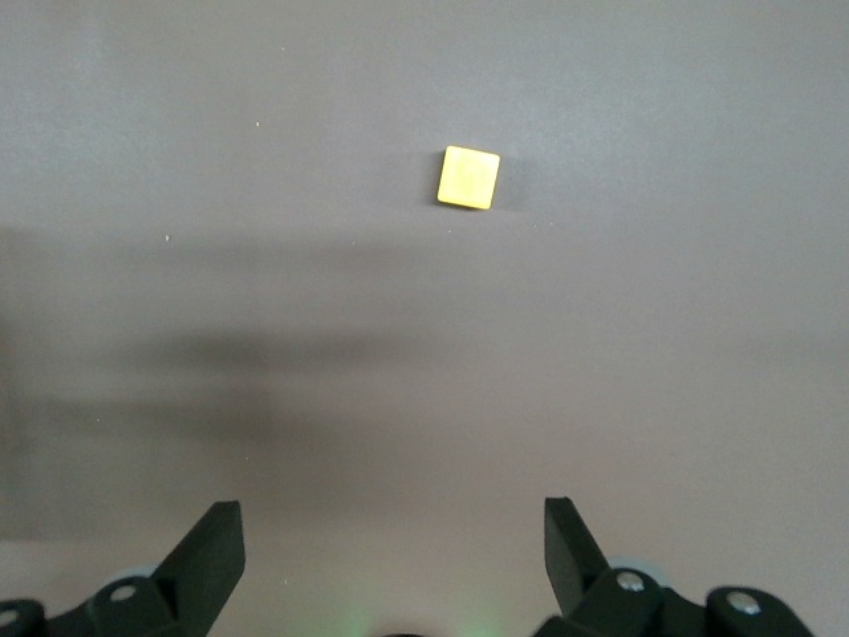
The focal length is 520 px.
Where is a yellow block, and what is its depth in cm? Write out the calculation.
Pixel: (470, 171)
Opposite edges: (463, 204), (474, 150)
Size in pixels = √((474 - 463)² + (204 - 150)²) = 55 px
True size ≈ 5.0 cm
Distance = focal length × true size / size in pixels = 520 × 5.0 / 55 = 47.3 cm
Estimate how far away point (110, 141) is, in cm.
51.5
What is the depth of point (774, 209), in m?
0.516
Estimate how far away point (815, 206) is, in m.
0.514
